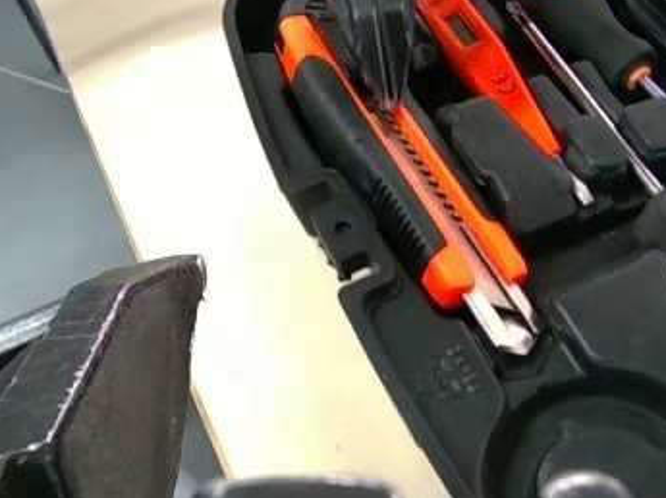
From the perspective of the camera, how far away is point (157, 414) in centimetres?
8.4

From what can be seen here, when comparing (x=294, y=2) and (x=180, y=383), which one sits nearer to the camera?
(x=180, y=383)

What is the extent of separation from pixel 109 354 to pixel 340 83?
0.18 m

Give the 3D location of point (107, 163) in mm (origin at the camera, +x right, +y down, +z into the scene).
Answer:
(-77, -30, 270)

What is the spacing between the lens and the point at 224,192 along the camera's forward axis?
255 mm

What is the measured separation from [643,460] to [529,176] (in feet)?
0.28

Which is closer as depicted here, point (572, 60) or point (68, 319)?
point (68, 319)

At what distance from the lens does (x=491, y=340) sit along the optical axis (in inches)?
7.56

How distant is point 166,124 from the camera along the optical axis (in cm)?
27.6

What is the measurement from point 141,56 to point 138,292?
0.23 metres

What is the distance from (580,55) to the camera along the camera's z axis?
0.818ft

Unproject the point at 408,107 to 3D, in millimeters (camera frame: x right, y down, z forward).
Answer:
(24, -44, 237)

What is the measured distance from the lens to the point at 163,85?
0.29m

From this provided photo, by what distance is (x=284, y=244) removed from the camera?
240 mm

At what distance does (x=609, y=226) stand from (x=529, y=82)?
55mm

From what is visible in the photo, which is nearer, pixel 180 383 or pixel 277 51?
pixel 180 383

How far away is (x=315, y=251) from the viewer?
0.24 metres

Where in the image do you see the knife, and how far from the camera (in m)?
[408, 186], 0.211 m
